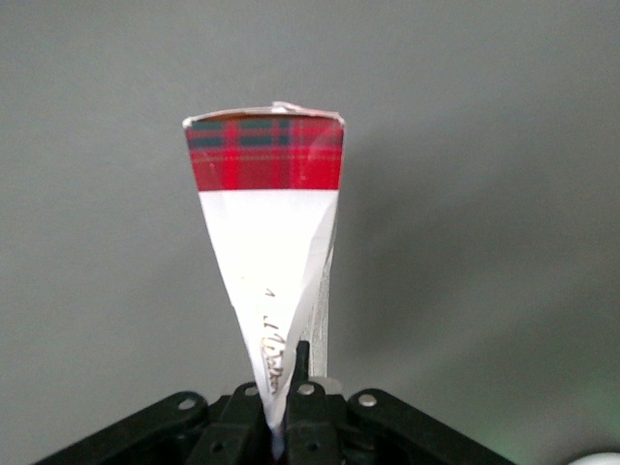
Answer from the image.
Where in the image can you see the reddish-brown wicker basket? Can't see any reddish-brown wicker basket
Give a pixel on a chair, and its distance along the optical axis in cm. No chair in view
Camera distance of the surface at 91,330 (cm)? No need to be exact. Around 40 cm
